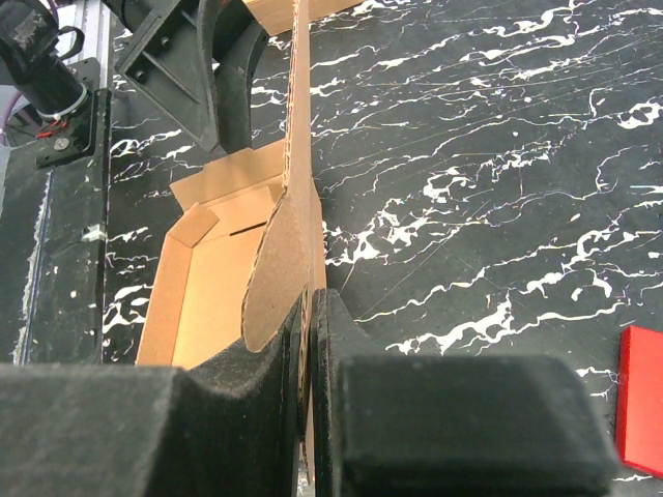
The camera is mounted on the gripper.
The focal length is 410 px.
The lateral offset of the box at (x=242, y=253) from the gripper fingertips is 6.5 cm to the left.
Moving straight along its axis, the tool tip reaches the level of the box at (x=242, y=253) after 13.9 cm.
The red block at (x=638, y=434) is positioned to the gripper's right.
